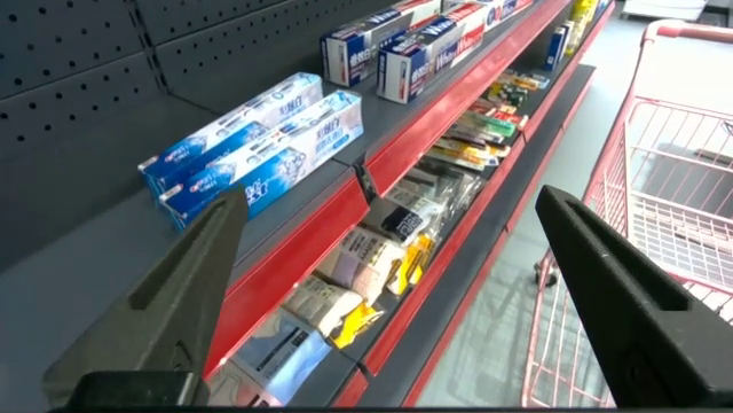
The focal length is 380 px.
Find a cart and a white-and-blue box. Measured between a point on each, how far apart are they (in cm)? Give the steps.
Cart: pixel (660, 184), depth ≈ 182.9 cm
White-and-blue box: pixel (268, 165), depth ≈ 29.8 cm
Gap in the image plane ≈ 151.5 cm
Depth gap = 182.9 - 29.8 = 153.1 cm
Total distance = √(gap in the image plane² + depth gap²) = √(151.5² + 153.1²) = 215.4 cm
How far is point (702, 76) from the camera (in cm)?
266.2
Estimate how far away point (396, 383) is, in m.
1.002
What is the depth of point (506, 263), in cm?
143.7
